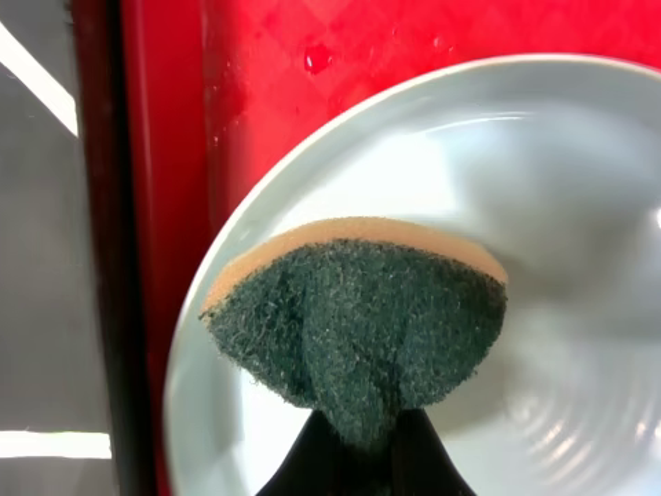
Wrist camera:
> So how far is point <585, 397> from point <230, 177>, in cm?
Around 13 centimetres.
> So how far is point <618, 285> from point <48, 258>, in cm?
Around 16 centimetres.
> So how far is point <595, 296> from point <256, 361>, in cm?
Around 10 centimetres.
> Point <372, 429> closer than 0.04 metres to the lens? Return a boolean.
False
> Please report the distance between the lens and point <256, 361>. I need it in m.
Around 0.09 metres.
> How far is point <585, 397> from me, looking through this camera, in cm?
Around 13 centimetres.
